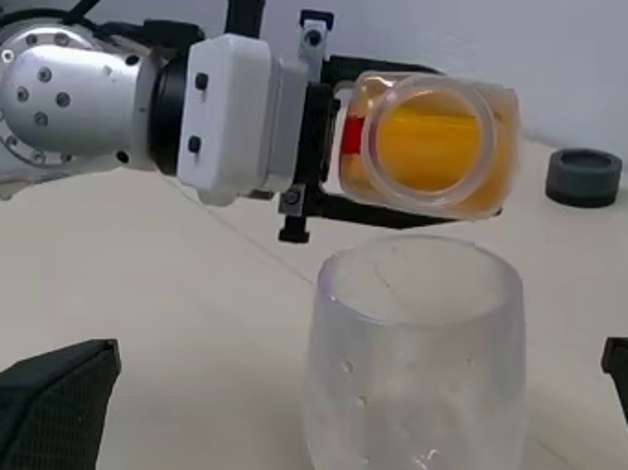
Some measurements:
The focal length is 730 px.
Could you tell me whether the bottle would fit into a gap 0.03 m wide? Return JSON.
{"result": false}

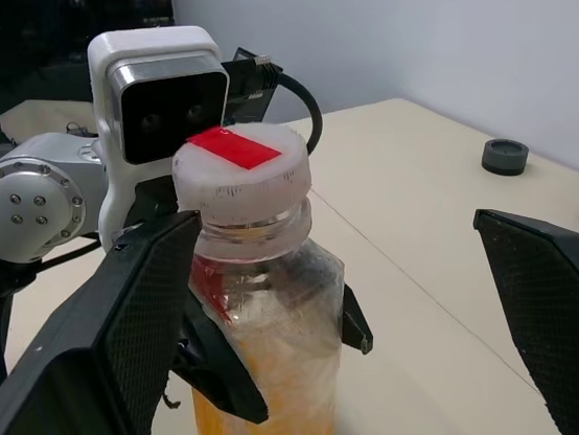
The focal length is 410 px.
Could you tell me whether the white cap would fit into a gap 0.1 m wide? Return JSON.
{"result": true}

